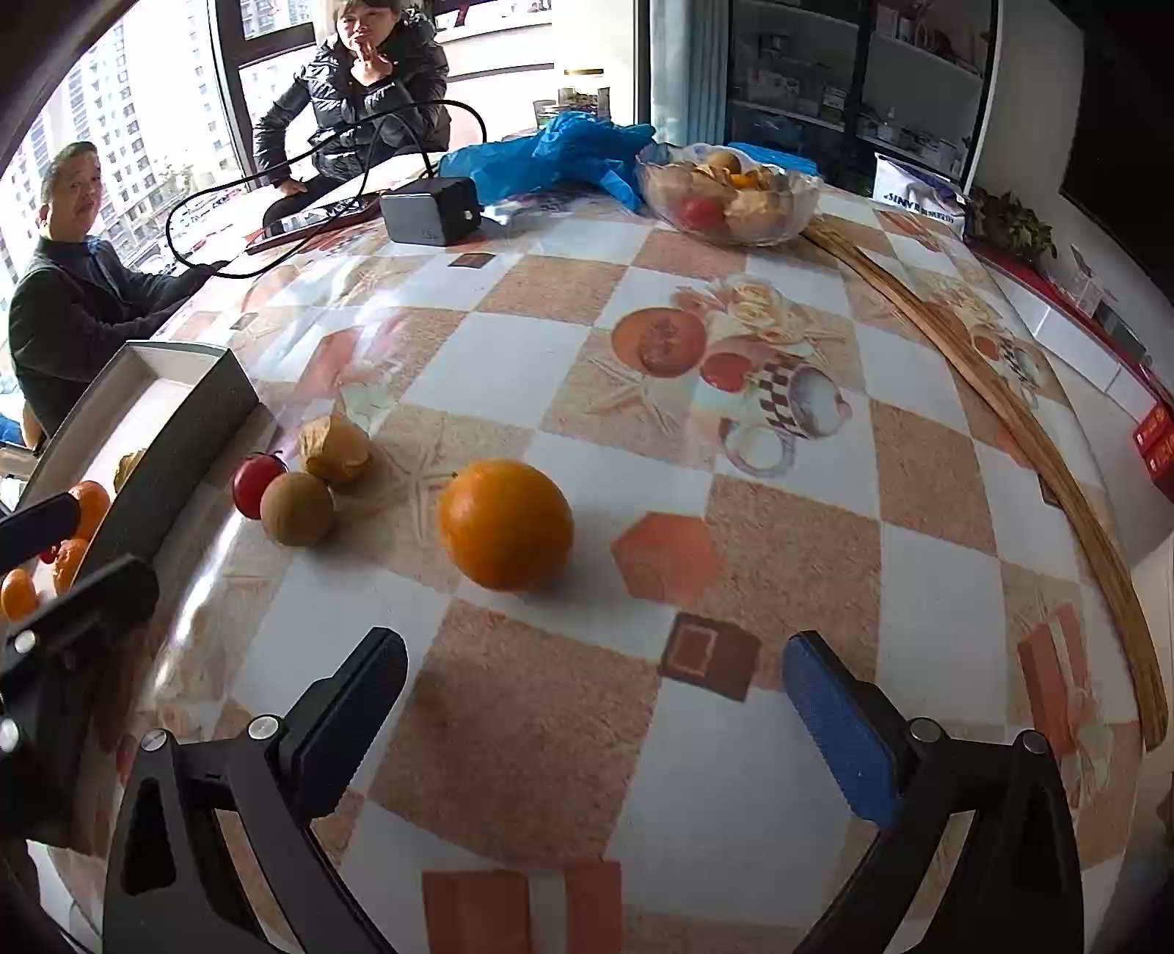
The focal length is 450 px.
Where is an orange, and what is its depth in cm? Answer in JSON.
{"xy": [503, 518], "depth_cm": 10.7}
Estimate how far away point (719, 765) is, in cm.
9.9
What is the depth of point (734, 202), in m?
0.212
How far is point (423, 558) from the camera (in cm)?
13.3
